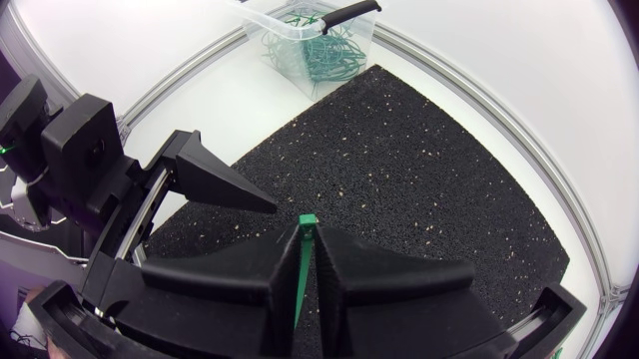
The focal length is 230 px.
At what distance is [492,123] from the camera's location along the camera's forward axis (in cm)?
34.2

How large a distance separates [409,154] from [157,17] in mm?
637

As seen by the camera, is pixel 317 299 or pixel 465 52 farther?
pixel 465 52

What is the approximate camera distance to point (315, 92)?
402 mm

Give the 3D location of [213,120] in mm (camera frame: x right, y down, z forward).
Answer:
(-201, -100, 434)

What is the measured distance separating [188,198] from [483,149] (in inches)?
17.00

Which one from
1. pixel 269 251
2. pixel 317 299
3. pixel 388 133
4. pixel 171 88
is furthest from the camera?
pixel 171 88

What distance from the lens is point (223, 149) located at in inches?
15.53

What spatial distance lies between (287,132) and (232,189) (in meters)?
0.25

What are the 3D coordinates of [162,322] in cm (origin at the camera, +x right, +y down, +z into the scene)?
(-2.6, 2.8, 2.7)

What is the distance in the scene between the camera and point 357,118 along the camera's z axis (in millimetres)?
371

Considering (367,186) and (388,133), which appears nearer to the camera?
(367,186)

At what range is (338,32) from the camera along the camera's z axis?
0.35 meters

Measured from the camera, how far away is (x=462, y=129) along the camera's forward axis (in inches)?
13.20

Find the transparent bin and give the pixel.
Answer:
(311, 45)

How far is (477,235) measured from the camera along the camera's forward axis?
0.846 feet

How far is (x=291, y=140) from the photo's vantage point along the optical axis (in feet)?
1.21

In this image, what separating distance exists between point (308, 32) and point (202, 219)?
1.038ft
